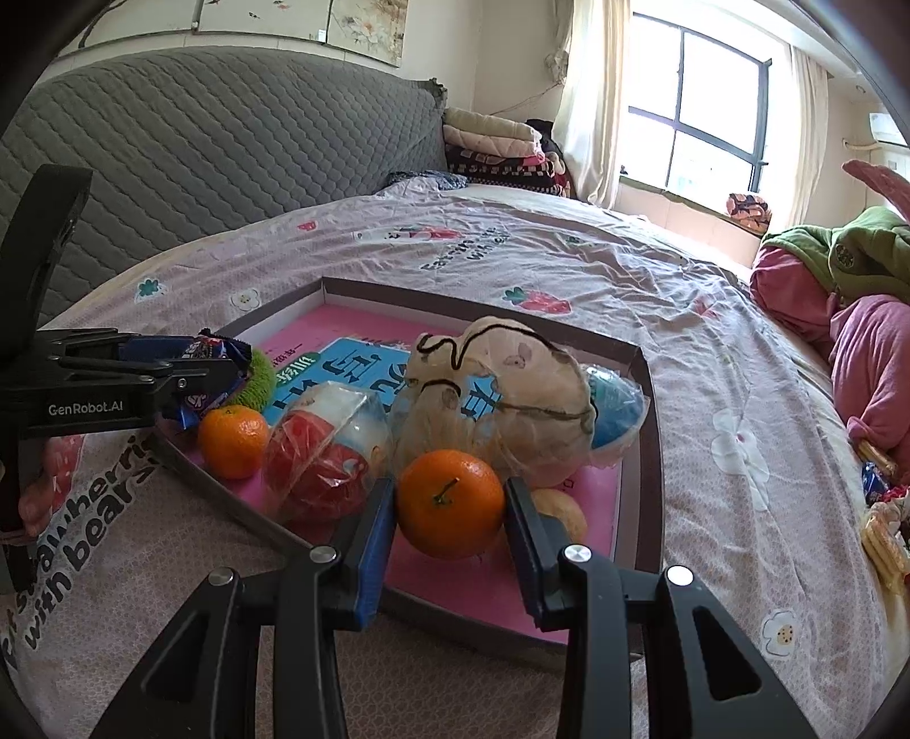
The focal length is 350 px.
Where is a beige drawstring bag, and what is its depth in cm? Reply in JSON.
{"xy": [512, 386], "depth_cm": 13.3}
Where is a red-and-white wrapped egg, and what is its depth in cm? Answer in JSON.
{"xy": [324, 455], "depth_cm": 12.0}
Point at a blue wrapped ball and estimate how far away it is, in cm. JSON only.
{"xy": [617, 403], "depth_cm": 14.1}
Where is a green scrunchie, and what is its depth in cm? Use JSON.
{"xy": [263, 381], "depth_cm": 19.9}
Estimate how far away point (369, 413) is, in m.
0.14
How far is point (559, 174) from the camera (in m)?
1.75
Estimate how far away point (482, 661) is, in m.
0.10
